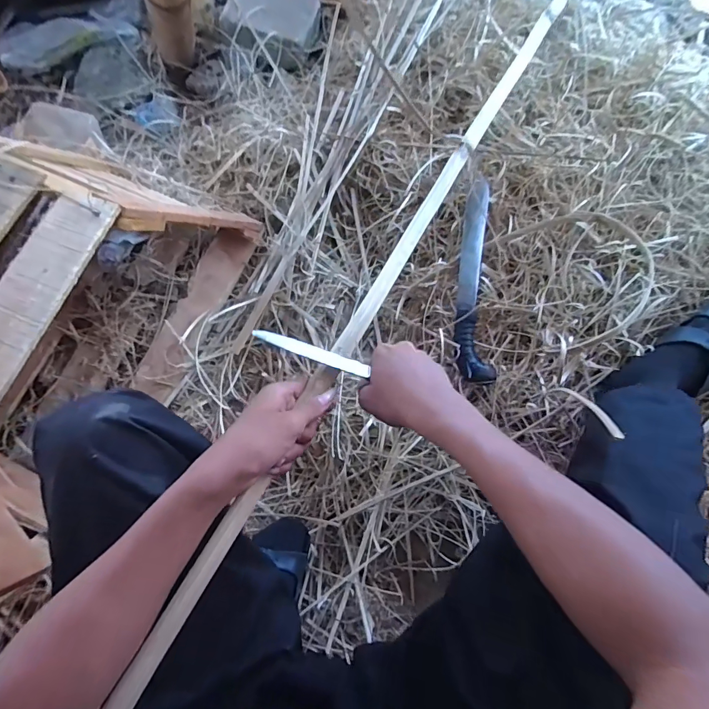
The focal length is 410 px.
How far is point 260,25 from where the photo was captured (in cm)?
94.8

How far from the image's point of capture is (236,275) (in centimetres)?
79.6

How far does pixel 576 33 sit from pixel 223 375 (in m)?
0.946

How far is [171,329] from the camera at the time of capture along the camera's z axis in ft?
2.381

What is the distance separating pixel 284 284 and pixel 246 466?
0.482m

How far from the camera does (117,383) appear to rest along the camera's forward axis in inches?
28.05

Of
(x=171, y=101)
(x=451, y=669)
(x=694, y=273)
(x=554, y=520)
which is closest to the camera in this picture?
(x=554, y=520)

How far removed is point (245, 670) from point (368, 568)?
0.989 ft

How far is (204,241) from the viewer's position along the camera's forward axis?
2.646ft

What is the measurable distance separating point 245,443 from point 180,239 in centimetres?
59.4

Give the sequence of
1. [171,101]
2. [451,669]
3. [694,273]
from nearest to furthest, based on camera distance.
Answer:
[451,669]
[694,273]
[171,101]

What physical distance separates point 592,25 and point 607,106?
0.724 ft

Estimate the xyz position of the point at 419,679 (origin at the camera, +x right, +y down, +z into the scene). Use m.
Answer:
(0.058, 0.295, 0.366)

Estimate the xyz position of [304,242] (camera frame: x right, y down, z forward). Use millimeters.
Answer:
(-94, -207, 780)

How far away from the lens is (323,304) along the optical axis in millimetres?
769

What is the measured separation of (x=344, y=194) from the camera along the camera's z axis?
2.750 feet

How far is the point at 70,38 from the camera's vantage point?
928mm

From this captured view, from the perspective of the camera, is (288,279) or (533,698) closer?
(533,698)

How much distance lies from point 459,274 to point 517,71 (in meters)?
0.297

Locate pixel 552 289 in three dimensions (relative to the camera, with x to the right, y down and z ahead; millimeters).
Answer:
(334, -109, 705)

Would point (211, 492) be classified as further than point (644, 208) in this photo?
No

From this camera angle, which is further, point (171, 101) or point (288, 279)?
point (171, 101)

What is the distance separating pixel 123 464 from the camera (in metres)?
0.348
